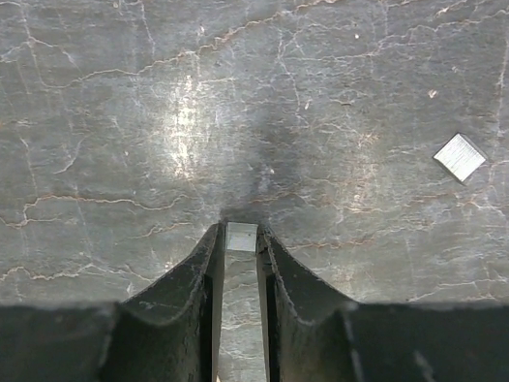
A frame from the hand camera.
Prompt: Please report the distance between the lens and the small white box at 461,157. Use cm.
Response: Looks like 13.8 cm.

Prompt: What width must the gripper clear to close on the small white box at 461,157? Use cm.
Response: Maybe 1.4 cm.

